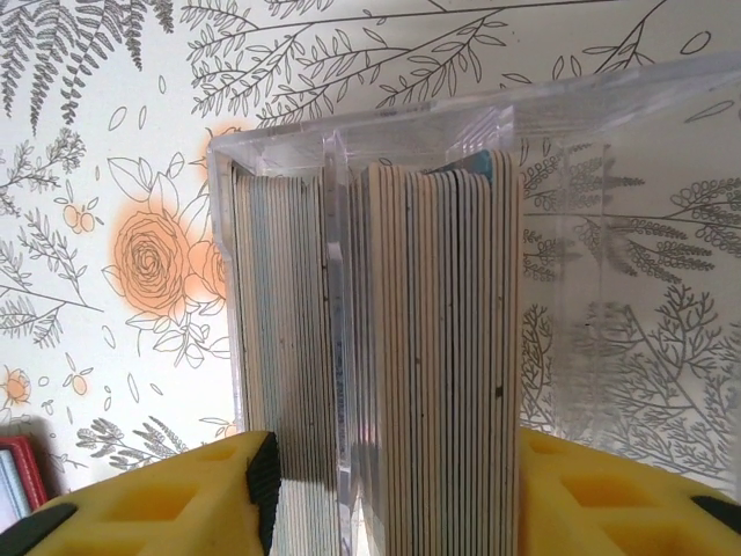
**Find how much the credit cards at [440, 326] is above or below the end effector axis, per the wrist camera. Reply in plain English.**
Shift 3.6 cm up to line up.

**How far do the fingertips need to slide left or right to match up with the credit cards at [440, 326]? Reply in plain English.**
Best guess: 0.9 cm right.

